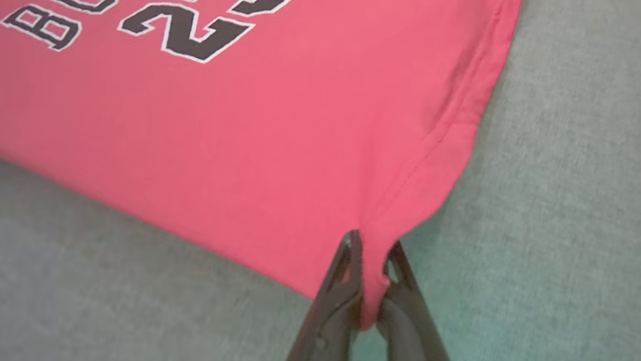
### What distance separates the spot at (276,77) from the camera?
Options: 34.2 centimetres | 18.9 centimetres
18.9 centimetres

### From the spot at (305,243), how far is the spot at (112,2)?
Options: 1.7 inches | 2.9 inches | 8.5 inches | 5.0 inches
8.5 inches

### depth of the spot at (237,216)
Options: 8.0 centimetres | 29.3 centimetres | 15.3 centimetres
15.3 centimetres

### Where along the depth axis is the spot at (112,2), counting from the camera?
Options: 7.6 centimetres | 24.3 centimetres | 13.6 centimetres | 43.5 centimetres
24.3 centimetres

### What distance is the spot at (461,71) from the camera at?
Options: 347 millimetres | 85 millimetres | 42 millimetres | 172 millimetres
172 millimetres

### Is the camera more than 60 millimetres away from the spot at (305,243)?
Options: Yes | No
Yes

